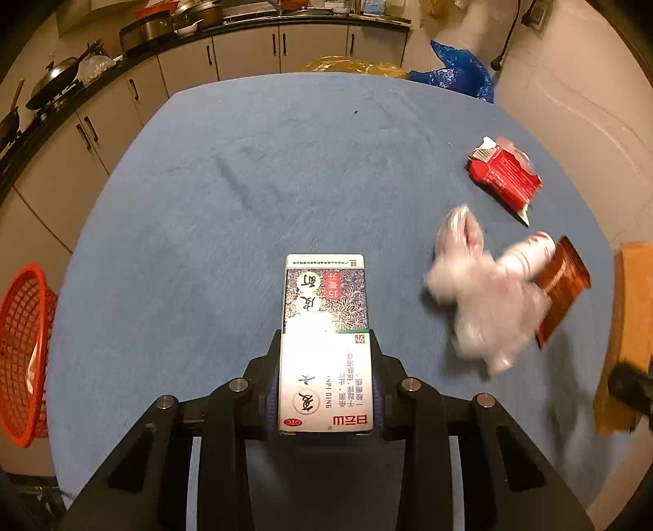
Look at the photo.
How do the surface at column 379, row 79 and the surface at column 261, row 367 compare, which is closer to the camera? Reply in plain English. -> The surface at column 261, row 367 is nearer.
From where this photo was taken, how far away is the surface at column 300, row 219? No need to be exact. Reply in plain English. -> Approximately 17 cm.
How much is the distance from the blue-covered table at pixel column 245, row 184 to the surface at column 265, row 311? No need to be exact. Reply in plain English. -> 11 cm
